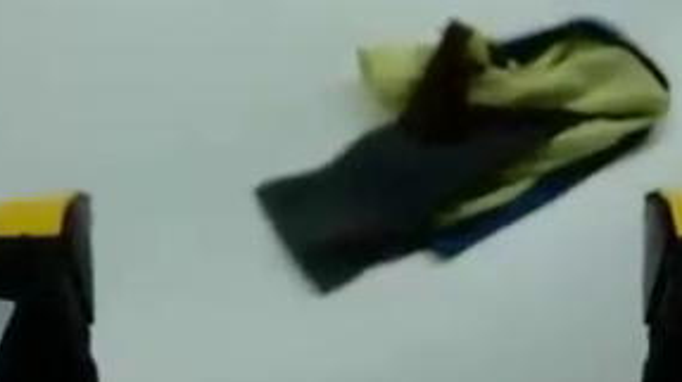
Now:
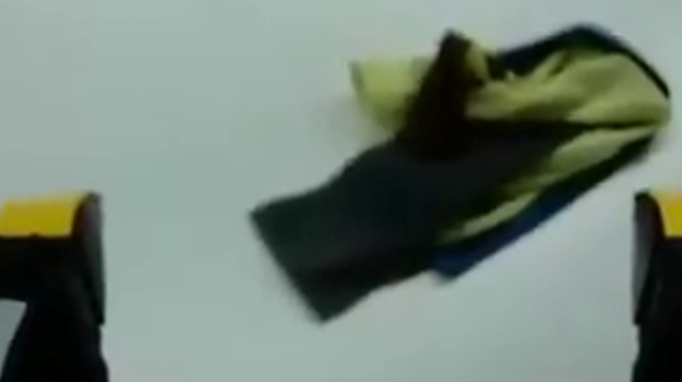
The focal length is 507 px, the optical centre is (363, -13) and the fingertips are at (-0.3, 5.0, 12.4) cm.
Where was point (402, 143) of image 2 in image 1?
[405, 126]
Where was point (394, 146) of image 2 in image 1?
[397, 129]
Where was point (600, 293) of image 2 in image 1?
[592, 278]
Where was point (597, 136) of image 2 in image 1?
[596, 126]
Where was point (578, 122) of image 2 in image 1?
[577, 111]
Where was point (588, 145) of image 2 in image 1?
[586, 134]
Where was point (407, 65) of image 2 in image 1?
[412, 52]
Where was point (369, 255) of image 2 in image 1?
[369, 233]
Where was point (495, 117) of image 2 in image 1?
[496, 104]
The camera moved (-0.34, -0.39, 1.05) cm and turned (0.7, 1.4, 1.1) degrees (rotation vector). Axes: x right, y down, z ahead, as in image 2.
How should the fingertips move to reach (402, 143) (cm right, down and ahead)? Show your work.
In image 1: (405, 126)
Lens distortion: too large to triangulate
Depth ~ 30.5 cm
Right of the camera ~ 2.5 cm
Down from the camera ~ 9.7 cm
Offset = (right, down, depth) - fingertips = (2.5, 9.7, 30.5) - (-0.3, 5.0, 12.4) = (2.8, 4.7, 18.1) cm
Between the fingers? no
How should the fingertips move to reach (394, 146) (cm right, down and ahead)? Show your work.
In image 1: (397, 129)
Lens distortion: too large to triangulate
Depth ~ 30.4 cm
Right of the camera ~ 1.9 cm
Down from the camera ~ 9.9 cm
Offset = (right, down, depth) - fingertips = (1.9, 9.9, 30.4) - (-0.3, 5.0, 12.4) = (2.2, 4.9, 18.0) cm
Between the fingers? no
